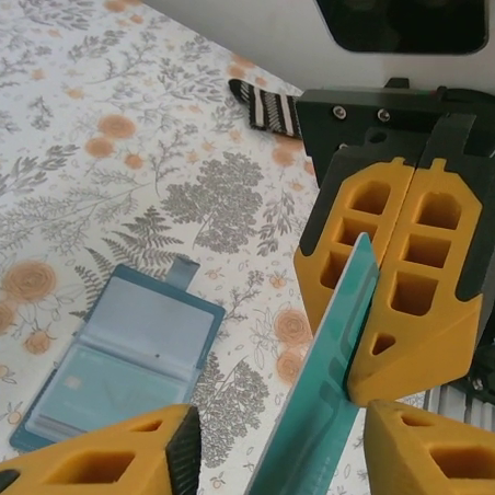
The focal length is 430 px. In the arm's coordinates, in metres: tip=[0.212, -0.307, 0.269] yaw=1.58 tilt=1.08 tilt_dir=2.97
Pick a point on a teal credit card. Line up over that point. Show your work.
Teal credit card: pixel (290, 482)
Spot straight below the gripper: (281, 423)
Offset right in the picture ~ 0.003 m
Offset up in the picture ~ -0.011 m
Picture right, in the arm's axes = (cos(yaw), sin(yaw)) = (cos(1.58), sin(1.58)) = (-0.009, 1.000)
Picture up, in the arm's axes = (-sin(yaw), cos(yaw)) = (-1.000, -0.009)
Move = offset right * picture right + offset up * picture up = 0.003 * (-0.009, 1.000) + (-0.011) * (-1.000, -0.009) = (0.011, 0.003) m
Target = tip + move = (0.212, -0.307) + (0.011, 0.003) = (0.223, -0.304) m
Length of the move = sqrt(0.011**2 + 0.003**2) = 0.011 m
Lined up to begin with (within 0.02 m)? 0.011 < 0.02, so yes
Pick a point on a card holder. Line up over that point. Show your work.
Card holder: pixel (135, 360)
Spot straight below the gripper: (281, 423)
Offset right in the picture ~ -0.039 m
Offset up in the picture ~ 0.107 m
Picture right, in the arm's axes = (cos(yaw), sin(yaw)) = (cos(1.58), sin(1.58)) = (-0.009, 1.000)
Picture up, in the arm's axes = (-sin(yaw), cos(yaw)) = (-1.000, -0.009)
Move = offset right * picture right + offset up * picture up = -0.039 * (-0.009, 1.000) + 0.107 * (-1.000, -0.009) = (-0.107, -0.040) m
Target = tip + move = (0.212, -0.307) + (-0.107, -0.040) = (0.105, -0.347) m
Length of the move = sqrt((-0.107)**2 + (-0.040)**2) = 0.114 m
Lined up to begin with (within 0.02 m)? 0.114 >= 0.02, so no
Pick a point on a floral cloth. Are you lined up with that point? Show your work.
Floral cloth: pixel (93, 147)
Spot straight below the gripper: (281, 423)
Offset right in the picture ~ -0.123 m
Offset up in the picture ~ 0.344 m
Picture right, in the arm's axes = (cos(yaw), sin(yaw)) = (cos(1.58), sin(1.58)) = (-0.009, 1.000)
Picture up, in the arm's axes = (-sin(yaw), cos(yaw)) = (-1.000, -0.009)
Move = offset right * picture right + offset up * picture up = -0.123 * (-0.009, 1.000) + 0.344 * (-1.000, -0.009) = (-0.343, -0.126) m
Target = tip + move = (0.212, -0.307) + (-0.343, -0.126) = (-0.131, -0.433) m
Length of the move = sqrt((-0.343)**2 + (-0.126)**2) = 0.365 m
Lined up (within 0.02 m)? 0.365 >= 0.02, so no
